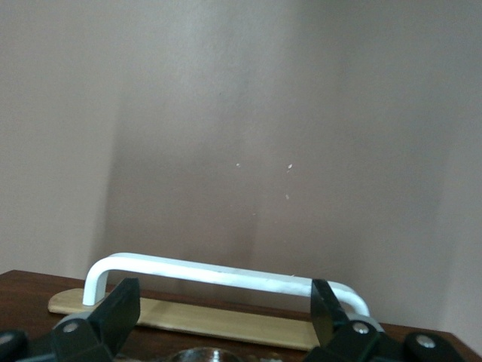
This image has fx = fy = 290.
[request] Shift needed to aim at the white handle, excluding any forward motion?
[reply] 5.4 cm to the left, 1.3 cm up.
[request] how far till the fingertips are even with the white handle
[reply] Around 1.4 cm.
